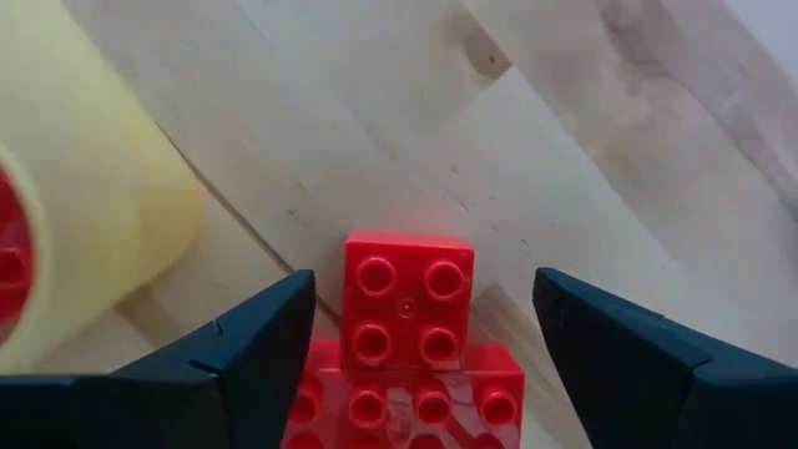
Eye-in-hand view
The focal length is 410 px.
Determine the physical width of the red block at (408, 275). Answer in centimeters.
Roughly 3.1cm.
From this vantage point, how far off is the red block at (408, 275) (centimeters)?
Roughly 10.0cm.
